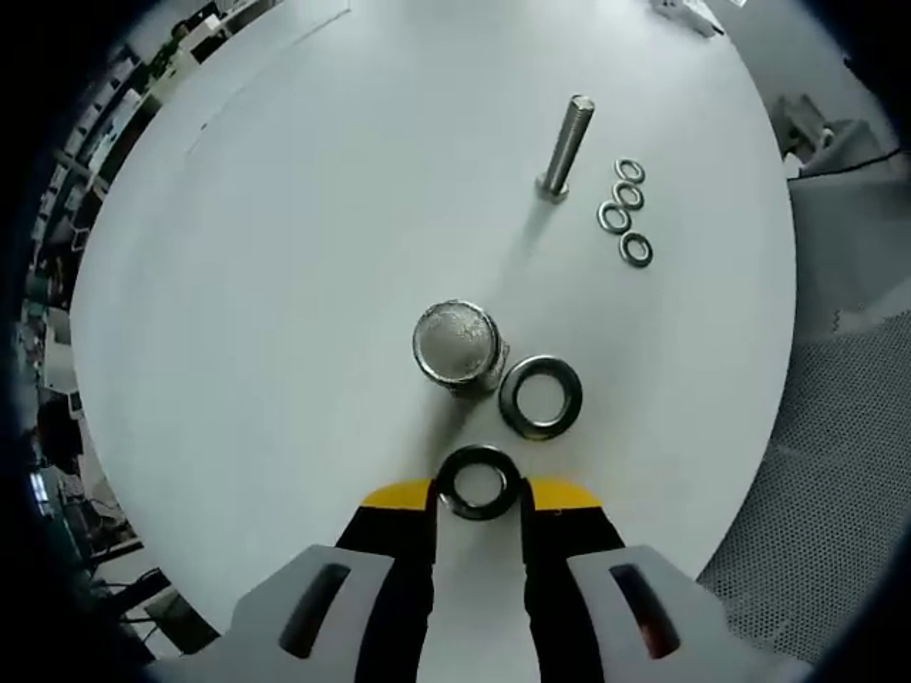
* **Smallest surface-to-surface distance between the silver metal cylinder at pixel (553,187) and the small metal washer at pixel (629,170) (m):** 0.038
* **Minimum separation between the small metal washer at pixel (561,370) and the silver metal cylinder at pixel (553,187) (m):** 0.076
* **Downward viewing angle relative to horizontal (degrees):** 82
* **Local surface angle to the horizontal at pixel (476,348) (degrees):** 2
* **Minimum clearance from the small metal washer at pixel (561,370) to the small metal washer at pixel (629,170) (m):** 0.108
